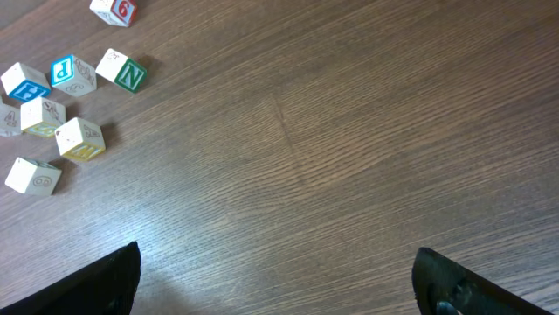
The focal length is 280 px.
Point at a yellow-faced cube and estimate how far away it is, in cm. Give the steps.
Position in the image: (80, 141)
Opposite edges: (73, 119), (86, 160)
Size in pixels = √((86 − 73)² + (160 − 119)²) = 43 px
Actual size ≈ 4.4 cm
Depth = focal length × actual size ÷ size in pixels = 280 × 4.4 ÷ 43 = 28.7 cm
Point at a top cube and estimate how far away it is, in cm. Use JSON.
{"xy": [24, 81], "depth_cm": 31.8}
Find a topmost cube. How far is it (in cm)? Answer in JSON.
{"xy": [117, 13], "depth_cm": 31.9}
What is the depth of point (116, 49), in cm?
33.3
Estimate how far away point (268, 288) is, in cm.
23.2
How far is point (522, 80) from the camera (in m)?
0.218
